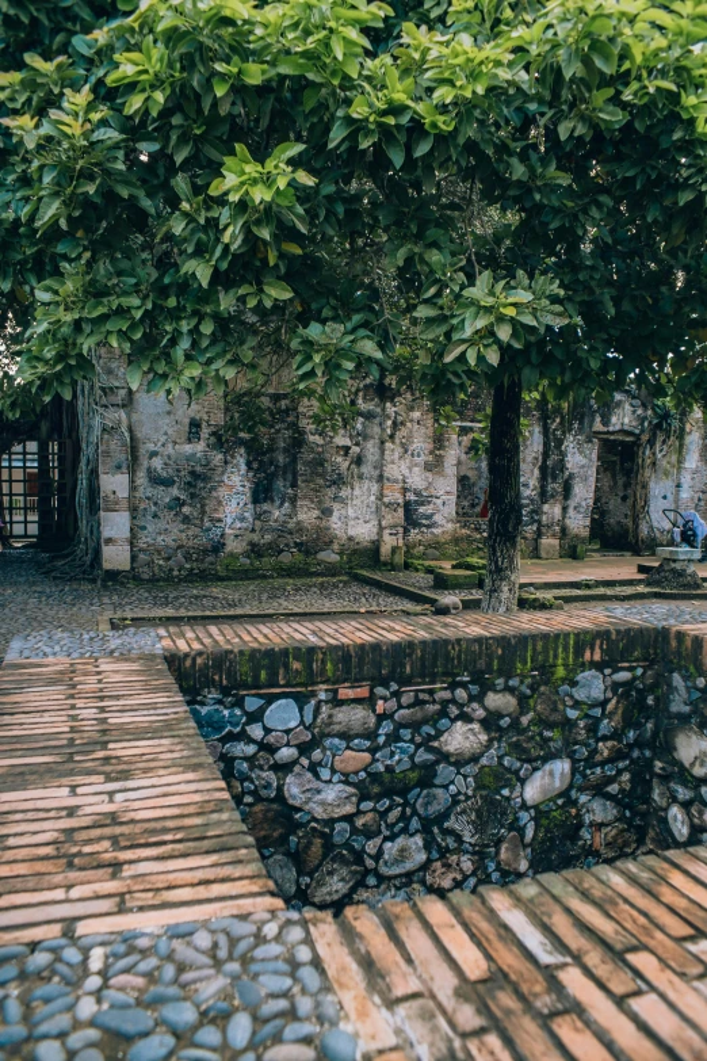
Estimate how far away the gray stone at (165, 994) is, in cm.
160.7
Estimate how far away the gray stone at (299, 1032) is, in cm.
153.8
